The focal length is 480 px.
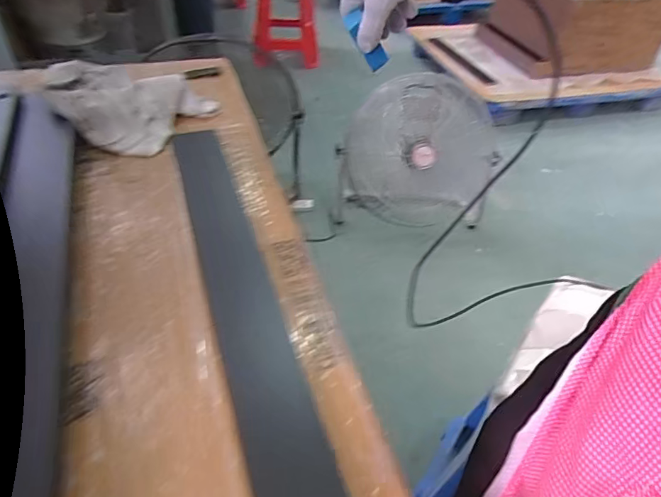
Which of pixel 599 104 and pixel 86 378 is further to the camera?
pixel 599 104

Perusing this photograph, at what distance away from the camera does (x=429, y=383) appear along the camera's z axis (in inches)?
49.92

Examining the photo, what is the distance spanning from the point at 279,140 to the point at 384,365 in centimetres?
90.5

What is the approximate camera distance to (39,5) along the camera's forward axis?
1603 millimetres

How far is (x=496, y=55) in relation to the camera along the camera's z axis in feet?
7.870

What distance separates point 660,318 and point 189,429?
1.079 feet

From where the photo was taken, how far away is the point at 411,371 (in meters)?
1.284

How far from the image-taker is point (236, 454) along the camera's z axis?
13.81 inches

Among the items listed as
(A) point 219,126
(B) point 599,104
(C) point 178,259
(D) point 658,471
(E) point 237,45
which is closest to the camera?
(D) point 658,471

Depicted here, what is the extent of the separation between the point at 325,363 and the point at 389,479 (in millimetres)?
102

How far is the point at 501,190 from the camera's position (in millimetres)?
1775

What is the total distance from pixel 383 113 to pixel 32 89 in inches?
42.46

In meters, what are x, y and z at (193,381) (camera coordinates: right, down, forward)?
(-0.110, 0.107, 0.385)

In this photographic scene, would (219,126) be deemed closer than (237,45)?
Yes

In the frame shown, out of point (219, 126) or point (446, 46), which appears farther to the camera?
point (446, 46)

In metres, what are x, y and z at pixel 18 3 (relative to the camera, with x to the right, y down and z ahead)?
(-1.021, -0.799, 1.568)

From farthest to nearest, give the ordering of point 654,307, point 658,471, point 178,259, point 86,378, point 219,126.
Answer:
point 219,126
point 178,259
point 86,378
point 654,307
point 658,471

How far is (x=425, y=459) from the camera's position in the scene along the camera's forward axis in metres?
1.124

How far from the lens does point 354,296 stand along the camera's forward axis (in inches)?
55.52

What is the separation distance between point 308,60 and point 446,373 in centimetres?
193.7

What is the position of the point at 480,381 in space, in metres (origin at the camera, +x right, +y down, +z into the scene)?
(0.399, 0.354, 1.277)

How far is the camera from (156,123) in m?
0.626

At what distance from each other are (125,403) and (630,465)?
1.140 ft
